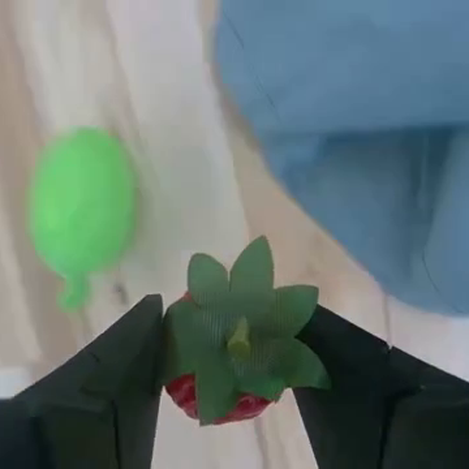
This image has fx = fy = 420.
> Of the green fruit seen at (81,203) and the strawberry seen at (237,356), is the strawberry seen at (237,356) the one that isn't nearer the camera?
no
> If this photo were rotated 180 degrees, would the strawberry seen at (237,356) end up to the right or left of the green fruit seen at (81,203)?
left
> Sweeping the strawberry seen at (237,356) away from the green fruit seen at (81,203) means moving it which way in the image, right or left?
right
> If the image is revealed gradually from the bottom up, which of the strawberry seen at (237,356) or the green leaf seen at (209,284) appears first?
the strawberry
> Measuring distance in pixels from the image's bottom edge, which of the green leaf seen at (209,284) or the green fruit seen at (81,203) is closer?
the green leaf
